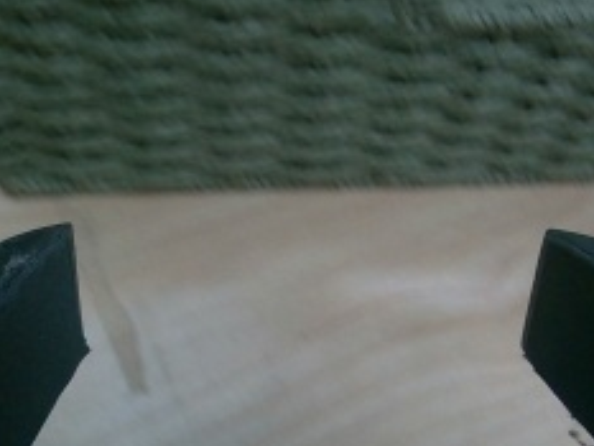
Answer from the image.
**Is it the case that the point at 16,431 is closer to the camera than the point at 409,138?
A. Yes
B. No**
A

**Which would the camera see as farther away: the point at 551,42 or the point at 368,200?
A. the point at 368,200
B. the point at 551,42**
A

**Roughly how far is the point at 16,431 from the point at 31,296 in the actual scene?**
0.7 inches.

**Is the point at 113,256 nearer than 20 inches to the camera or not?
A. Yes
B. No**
A

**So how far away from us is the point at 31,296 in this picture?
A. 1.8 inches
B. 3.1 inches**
B

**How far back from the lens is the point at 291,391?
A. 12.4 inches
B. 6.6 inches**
B

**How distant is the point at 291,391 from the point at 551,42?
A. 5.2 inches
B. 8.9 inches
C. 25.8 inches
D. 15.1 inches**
A

